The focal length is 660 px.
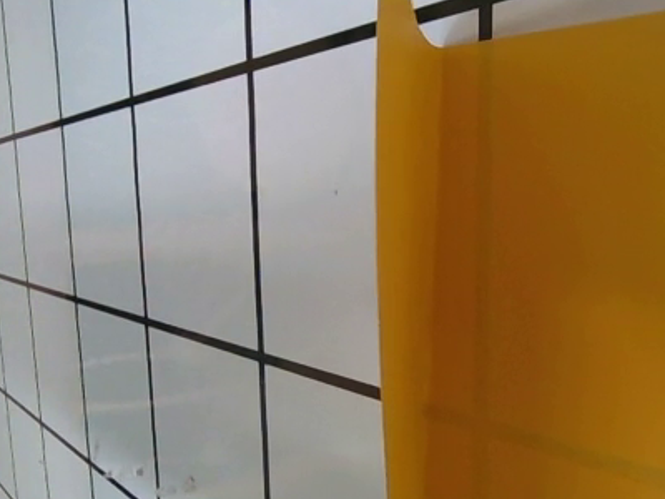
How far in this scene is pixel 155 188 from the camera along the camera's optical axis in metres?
0.294

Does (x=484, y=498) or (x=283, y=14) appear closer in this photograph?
(x=484, y=498)

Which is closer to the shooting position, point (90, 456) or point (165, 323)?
point (165, 323)

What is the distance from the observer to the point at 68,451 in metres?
0.431

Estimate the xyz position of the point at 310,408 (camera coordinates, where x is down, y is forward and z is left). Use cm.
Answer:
(5.2, 21.4, 0.7)

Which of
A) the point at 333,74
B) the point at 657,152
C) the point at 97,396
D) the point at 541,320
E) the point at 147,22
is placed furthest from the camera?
the point at 97,396

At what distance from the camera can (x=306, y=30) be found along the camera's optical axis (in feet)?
0.663

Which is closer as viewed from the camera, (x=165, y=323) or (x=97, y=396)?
(x=165, y=323)

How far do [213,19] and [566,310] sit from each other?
0.170m

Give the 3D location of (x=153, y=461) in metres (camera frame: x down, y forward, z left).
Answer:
(0.104, 0.321, 0.088)

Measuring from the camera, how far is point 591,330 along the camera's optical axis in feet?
0.435

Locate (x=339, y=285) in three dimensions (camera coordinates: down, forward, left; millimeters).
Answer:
(11, 198, -2)

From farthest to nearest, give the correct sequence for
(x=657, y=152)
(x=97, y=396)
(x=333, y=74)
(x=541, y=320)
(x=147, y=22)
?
(x=97, y=396) → (x=147, y=22) → (x=333, y=74) → (x=541, y=320) → (x=657, y=152)

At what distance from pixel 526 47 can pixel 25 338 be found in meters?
0.451

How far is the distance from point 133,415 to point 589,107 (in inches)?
10.97

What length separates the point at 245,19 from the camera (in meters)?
0.228

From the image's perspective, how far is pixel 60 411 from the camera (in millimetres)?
436

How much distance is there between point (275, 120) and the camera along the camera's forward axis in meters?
0.219

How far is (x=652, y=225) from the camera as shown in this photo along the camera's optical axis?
121 millimetres

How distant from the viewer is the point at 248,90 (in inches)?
9.03

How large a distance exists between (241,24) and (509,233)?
0.130 meters

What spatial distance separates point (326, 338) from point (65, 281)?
0.828ft

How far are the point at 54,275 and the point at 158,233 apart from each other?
16.2 cm
